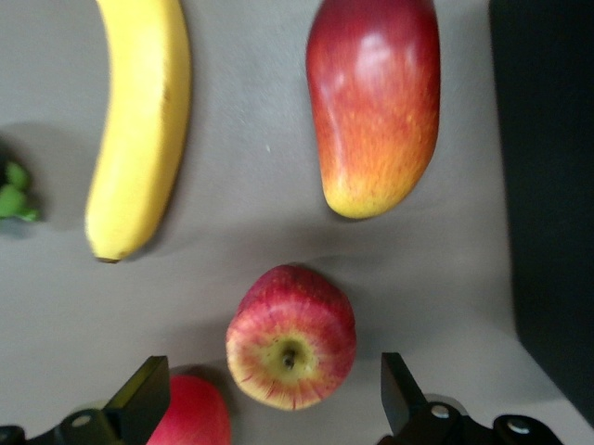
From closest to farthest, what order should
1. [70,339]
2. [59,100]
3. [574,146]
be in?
[574,146] < [59,100] < [70,339]

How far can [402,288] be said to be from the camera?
22.4 centimetres

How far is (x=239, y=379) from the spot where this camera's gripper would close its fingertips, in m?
0.027

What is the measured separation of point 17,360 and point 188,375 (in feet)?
0.390

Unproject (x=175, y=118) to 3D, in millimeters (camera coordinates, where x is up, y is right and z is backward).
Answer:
(57, -65, -189)

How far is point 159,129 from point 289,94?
0.243ft

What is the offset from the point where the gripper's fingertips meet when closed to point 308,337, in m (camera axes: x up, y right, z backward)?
(0.009, 0.014, -0.008)

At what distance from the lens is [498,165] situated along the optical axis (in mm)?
208

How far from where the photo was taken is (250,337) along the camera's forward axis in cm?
17.3

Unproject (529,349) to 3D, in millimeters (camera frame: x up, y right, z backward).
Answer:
(-74, 139, -216)

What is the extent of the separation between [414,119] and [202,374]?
20.4 cm

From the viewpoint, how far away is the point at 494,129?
205 mm

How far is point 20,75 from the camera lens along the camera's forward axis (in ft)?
0.682

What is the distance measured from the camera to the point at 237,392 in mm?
242

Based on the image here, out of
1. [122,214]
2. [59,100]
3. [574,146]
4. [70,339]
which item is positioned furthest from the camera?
[70,339]

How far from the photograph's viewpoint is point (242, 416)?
0.246 metres

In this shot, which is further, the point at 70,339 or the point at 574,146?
the point at 70,339

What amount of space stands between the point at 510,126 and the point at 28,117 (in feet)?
0.905

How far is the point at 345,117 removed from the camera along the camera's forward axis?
0.519 feet

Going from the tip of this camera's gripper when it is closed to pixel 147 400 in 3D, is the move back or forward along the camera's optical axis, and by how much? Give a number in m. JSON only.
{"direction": "back", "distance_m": 0.036}

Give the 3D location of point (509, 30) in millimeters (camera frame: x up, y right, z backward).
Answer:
(97, 103, -175)

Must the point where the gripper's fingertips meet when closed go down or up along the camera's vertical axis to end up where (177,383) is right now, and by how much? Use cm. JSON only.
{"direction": "down", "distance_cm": 3.2}

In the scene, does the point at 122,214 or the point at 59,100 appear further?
the point at 59,100

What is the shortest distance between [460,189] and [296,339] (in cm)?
12.9

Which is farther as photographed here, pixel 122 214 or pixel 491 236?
pixel 491 236

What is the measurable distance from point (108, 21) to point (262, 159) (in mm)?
100

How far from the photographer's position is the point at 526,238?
19.6cm
